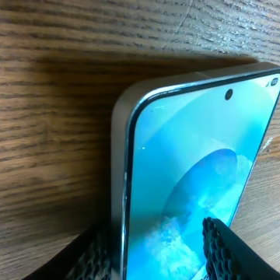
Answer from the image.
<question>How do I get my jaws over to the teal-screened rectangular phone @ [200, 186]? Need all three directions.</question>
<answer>right by 15mm, up by 17mm, forward by 5mm</answer>
